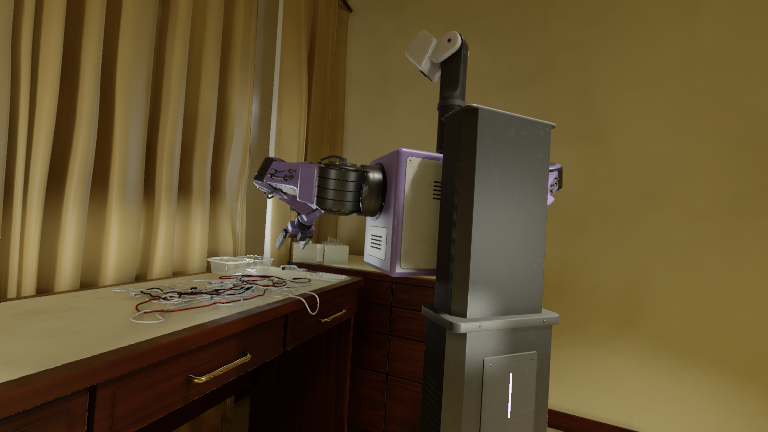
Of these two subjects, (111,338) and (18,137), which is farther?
(18,137)

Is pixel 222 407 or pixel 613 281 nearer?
pixel 222 407

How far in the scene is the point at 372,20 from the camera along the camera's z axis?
2069mm

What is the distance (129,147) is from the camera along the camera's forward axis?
923 millimetres

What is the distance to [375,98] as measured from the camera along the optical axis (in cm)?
203.7

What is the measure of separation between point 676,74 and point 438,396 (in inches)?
72.17

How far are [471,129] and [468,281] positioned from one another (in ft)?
0.807

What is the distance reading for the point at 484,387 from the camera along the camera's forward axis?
1.617ft

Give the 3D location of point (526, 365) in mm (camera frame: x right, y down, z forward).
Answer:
(239, 251, 526)

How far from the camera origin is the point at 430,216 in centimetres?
60.4

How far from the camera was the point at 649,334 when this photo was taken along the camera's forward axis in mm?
1443

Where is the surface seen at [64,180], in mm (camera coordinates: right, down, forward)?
(-827, -92, 811)

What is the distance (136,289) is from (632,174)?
6.550 ft

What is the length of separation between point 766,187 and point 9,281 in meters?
2.551

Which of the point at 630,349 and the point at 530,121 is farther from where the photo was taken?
the point at 630,349

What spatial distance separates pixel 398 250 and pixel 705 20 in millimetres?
1898

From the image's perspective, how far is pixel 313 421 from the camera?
48.22 inches

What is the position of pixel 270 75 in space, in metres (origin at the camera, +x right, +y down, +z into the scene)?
(-0.616, -0.762, 1.700)

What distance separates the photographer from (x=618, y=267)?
4.917ft

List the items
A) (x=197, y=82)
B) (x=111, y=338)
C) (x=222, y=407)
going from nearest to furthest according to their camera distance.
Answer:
(x=111, y=338), (x=197, y=82), (x=222, y=407)

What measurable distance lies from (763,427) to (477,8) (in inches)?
92.99

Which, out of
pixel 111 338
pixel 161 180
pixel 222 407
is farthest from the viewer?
pixel 222 407

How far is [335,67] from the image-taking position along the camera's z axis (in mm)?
2047
